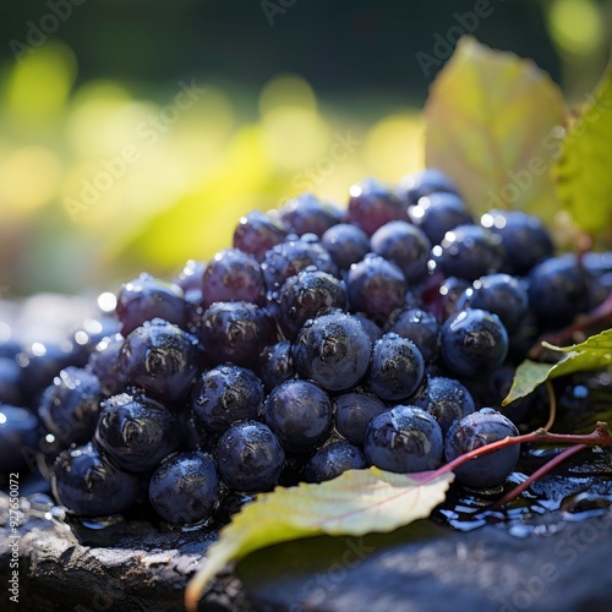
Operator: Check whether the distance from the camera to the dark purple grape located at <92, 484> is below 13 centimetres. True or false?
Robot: False.
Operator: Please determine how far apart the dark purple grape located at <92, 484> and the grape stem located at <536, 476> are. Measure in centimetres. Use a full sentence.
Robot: distance from the dark purple grape located at <92, 484> to the grape stem located at <536, 476> is roughly 8.8 centimetres
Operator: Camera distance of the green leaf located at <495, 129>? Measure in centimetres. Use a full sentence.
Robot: The green leaf located at <495, 129> has a depth from the camera of 33.4 centimetres.
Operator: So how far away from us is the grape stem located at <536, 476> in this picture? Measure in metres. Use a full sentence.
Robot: From the viewpoint of this photo, the grape stem located at <536, 476> is 0.253 metres away.
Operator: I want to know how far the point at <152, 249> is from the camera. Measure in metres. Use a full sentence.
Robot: From the lens, the point at <152, 249> is about 0.394 metres away.
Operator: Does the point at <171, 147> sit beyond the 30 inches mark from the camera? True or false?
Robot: False.
